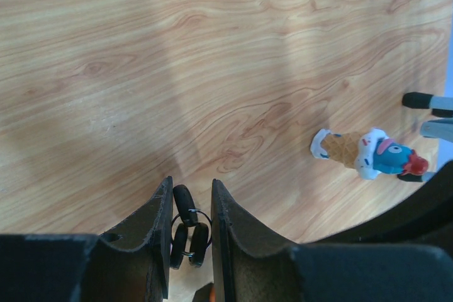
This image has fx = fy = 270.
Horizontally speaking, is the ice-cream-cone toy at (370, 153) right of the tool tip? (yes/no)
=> yes
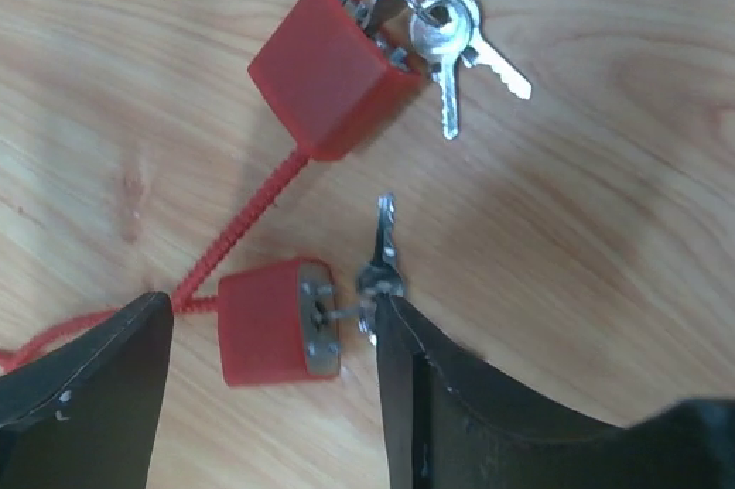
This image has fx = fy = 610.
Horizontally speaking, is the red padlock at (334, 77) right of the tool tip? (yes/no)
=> yes
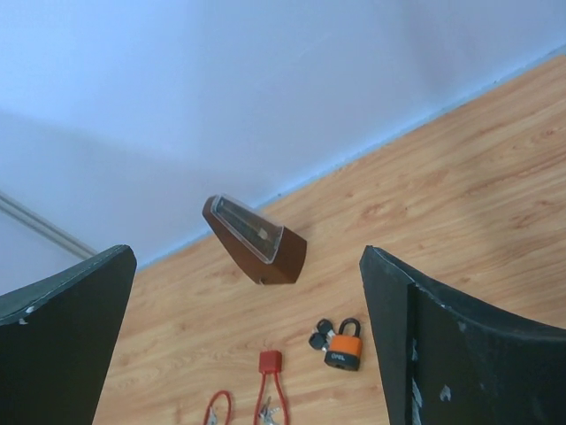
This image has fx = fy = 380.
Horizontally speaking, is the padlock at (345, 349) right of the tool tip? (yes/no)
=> yes
